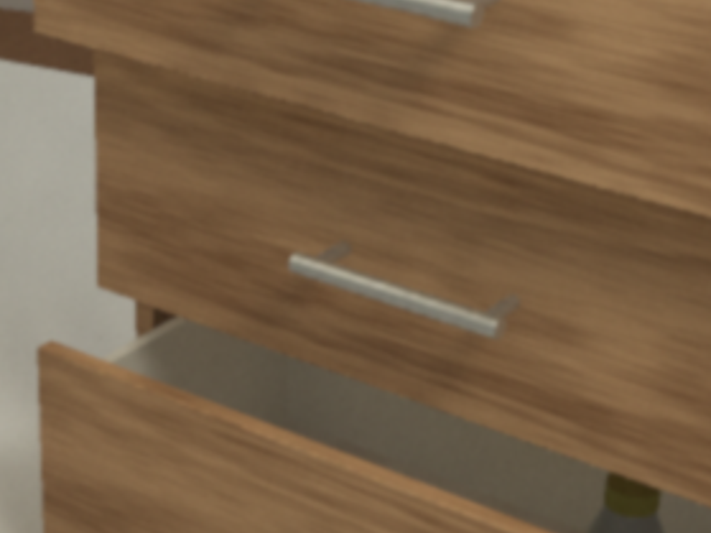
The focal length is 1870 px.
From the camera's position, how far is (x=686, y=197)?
31.13 inches

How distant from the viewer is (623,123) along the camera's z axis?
796 millimetres

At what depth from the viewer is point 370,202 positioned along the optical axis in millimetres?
945

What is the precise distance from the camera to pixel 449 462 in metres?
1.21
